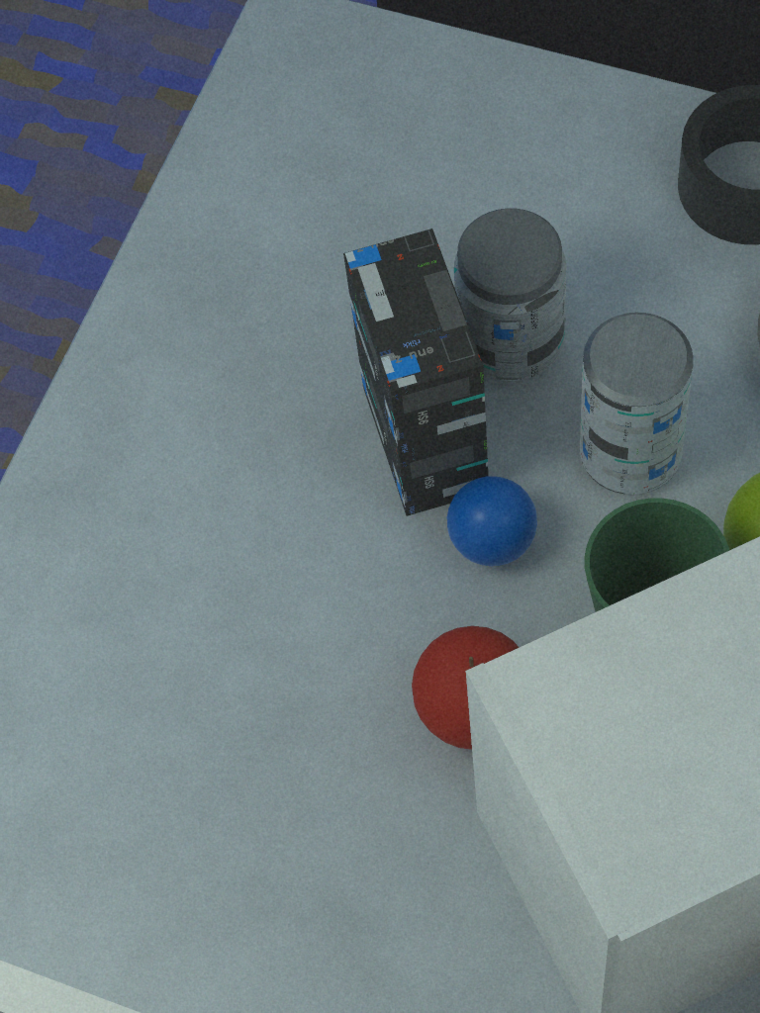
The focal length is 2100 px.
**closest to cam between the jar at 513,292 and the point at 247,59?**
The jar at 513,292.

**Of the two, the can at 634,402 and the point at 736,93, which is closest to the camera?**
The can at 634,402.

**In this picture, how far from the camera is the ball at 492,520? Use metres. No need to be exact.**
Around 1.3 m.

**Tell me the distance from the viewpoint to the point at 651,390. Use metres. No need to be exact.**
Around 1.3 m.

